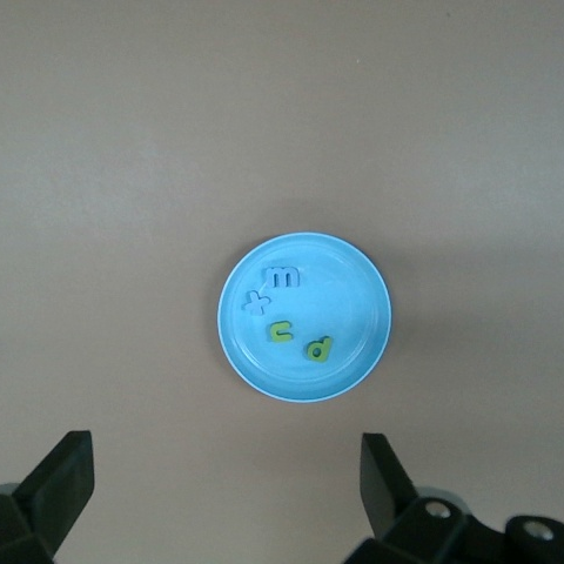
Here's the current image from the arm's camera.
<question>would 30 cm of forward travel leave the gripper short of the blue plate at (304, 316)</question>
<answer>yep</answer>
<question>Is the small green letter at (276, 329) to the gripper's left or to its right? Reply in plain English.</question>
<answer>From the hand's current position, the small green letter at (276, 329) is to the right.</answer>
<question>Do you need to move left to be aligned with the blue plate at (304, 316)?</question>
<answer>nope</answer>
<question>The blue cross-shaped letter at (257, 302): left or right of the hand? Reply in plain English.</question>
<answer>The blue cross-shaped letter at (257, 302) is positioned to the gripper's right.</answer>
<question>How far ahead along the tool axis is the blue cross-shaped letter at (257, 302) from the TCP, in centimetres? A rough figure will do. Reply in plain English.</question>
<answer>For the fingertips to be even with the blue cross-shaped letter at (257, 302), the arm must advance 38 cm.</answer>
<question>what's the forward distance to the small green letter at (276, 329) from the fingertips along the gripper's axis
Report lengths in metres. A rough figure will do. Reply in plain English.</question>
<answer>Projected onto the approach axis, the distance from the fingertips to the small green letter at (276, 329) comes to 0.37 m.</answer>
